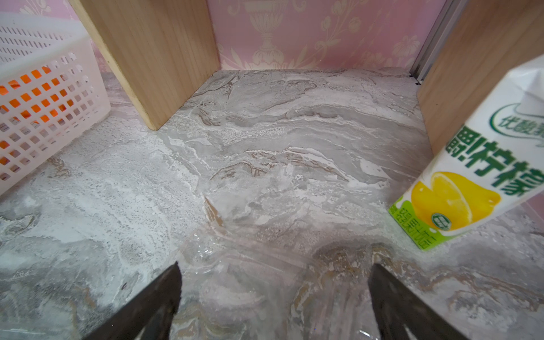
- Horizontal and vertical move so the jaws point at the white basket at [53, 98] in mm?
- Shift 257 millimetres to the left and 55 millimetres up.
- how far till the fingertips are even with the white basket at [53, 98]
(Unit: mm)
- Roughly 167 millimetres.
